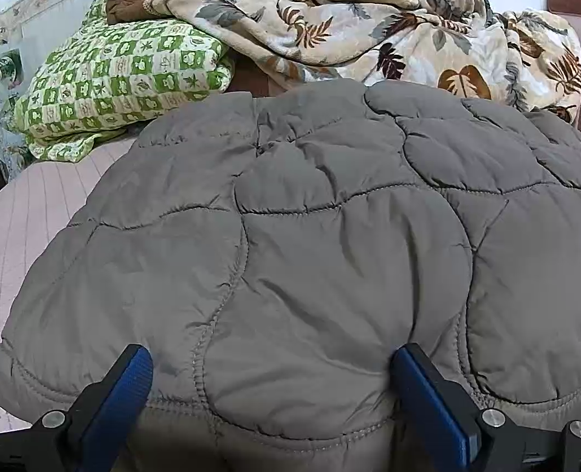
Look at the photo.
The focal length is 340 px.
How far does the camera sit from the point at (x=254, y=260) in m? 0.128m
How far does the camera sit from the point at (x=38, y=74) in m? 0.559m
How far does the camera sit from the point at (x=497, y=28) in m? 0.566m
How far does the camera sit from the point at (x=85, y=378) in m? 0.100m
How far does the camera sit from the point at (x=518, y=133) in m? 0.216m
